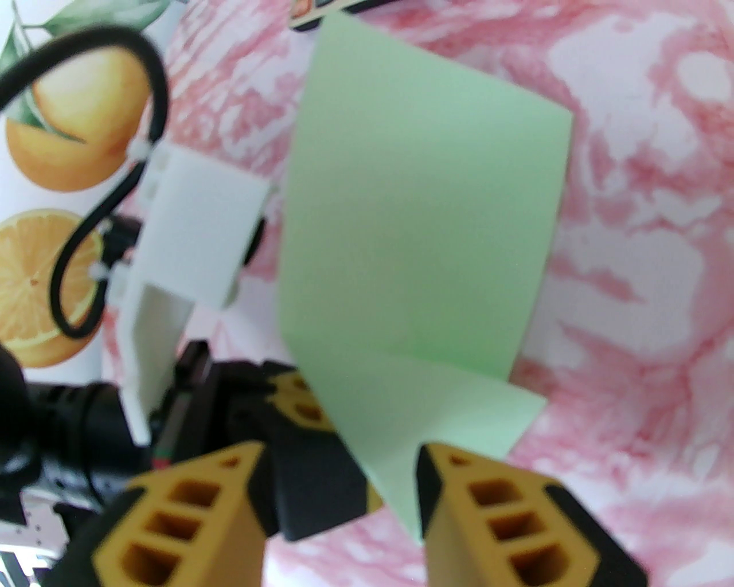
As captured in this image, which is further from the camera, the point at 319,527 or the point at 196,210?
the point at 319,527

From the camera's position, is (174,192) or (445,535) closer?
(445,535)

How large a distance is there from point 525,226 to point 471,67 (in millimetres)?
79

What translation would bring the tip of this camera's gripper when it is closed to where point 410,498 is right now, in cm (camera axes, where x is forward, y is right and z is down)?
(2.5, 1.9, 2.6)

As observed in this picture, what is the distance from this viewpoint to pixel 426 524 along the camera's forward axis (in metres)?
0.080

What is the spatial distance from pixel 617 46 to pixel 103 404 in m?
0.251

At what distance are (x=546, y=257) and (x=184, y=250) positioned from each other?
11.9 centimetres

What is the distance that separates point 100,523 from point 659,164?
185mm

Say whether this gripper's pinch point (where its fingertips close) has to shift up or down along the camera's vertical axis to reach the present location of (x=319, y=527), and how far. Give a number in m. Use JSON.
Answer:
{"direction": "down", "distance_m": 0.042}

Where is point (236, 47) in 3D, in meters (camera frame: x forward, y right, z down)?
(0.292, -0.102, -0.213)

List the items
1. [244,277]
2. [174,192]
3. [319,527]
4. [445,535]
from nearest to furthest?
[445,535], [174,192], [319,527], [244,277]

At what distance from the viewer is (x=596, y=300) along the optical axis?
4.40 inches

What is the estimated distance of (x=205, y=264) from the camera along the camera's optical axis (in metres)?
0.099

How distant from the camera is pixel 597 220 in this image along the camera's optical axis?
0.369ft

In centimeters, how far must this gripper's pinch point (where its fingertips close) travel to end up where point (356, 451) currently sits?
2.1

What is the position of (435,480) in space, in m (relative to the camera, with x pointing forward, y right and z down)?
(0.075, 0.020, 0.044)

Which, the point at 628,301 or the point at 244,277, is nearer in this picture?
the point at 628,301

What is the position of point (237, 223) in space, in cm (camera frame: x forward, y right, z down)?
(9.8, -2.9, -1.5)

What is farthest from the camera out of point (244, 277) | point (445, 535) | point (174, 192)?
point (244, 277)

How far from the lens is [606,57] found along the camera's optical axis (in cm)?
10.4

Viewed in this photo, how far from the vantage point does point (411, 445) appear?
0.115 m

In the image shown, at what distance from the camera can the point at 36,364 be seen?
0.480m

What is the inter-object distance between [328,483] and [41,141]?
0.619 m

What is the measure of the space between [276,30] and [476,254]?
0.248 m

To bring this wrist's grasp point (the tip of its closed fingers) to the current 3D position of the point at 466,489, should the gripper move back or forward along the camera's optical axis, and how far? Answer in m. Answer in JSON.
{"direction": "back", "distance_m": 0.024}

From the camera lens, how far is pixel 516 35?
0.430 ft

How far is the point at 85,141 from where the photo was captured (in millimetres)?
464
